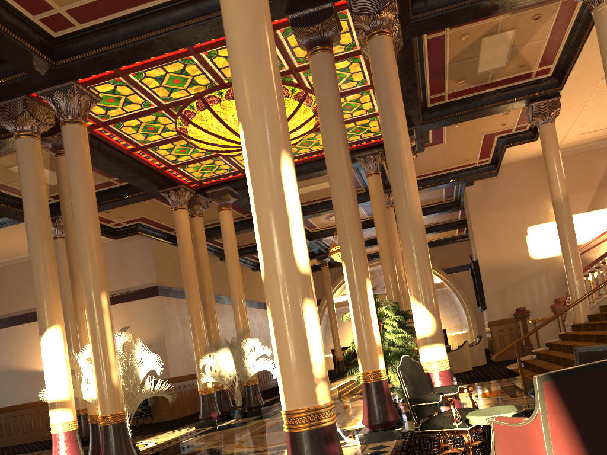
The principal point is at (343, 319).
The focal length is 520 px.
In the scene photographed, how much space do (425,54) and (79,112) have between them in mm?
5817

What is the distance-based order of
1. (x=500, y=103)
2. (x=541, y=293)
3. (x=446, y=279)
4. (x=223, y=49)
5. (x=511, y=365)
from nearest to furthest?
(x=223, y=49) → (x=500, y=103) → (x=511, y=365) → (x=541, y=293) → (x=446, y=279)

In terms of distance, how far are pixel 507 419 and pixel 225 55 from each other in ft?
24.4

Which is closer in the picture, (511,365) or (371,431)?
(371,431)

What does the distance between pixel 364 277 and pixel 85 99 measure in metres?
5.22

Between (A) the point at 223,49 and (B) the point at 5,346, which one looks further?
(B) the point at 5,346

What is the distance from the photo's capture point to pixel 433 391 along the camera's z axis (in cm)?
551

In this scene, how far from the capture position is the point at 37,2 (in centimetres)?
643

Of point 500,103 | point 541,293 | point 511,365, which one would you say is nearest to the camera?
point 500,103

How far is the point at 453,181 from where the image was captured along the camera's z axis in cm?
1635

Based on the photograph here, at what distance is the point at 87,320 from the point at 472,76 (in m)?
8.39

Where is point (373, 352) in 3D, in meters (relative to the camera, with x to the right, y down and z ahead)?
(0.40, 0.44, 6.81)

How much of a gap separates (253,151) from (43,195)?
6.04 m

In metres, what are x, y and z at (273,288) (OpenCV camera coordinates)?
(-0.48, -0.21, 3.50)

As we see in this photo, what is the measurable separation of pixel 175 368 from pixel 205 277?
15.8ft

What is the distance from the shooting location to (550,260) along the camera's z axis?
654 inches

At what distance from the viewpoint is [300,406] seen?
343cm

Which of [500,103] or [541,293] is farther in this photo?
[541,293]

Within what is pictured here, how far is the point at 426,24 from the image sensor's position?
25.6 ft

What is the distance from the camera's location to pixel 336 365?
26.2m

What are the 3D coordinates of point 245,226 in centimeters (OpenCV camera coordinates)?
(-340, -318, 1758)

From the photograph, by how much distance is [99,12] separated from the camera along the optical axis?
6.79 m

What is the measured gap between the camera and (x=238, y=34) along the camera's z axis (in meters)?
3.59
